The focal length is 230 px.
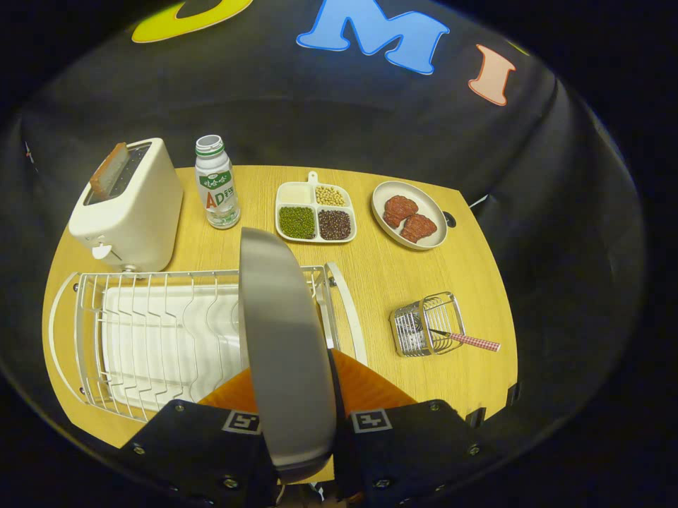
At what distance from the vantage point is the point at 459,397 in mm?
334

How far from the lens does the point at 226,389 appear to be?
7.8 cm

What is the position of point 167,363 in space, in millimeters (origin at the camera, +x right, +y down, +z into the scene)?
(-252, 188, 237)

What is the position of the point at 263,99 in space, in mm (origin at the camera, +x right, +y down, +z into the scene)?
(-153, -404, 388)

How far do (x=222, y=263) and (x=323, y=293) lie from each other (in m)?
0.18

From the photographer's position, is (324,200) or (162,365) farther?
(324,200)

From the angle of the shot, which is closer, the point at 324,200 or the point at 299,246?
the point at 299,246

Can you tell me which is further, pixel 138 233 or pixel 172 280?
pixel 172 280

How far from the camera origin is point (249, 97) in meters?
0.37

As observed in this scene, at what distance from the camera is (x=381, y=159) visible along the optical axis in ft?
2.12

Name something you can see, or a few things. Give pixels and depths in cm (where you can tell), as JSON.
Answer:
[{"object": "basket", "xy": [424, 324], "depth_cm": 30.0}, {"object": "grey plate", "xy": [283, 339]}, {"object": "spoon", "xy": [470, 341], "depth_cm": 26.5}, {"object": "dish rack", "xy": [149, 339], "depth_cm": 24.4}]

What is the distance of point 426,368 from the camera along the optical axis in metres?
0.36

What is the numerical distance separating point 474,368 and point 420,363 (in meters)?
0.16

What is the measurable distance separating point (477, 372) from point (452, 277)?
25.9 cm

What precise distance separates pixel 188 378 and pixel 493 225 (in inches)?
43.99

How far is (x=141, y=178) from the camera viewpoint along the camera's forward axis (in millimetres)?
218

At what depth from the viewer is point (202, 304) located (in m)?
0.30

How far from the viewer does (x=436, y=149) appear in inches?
24.76
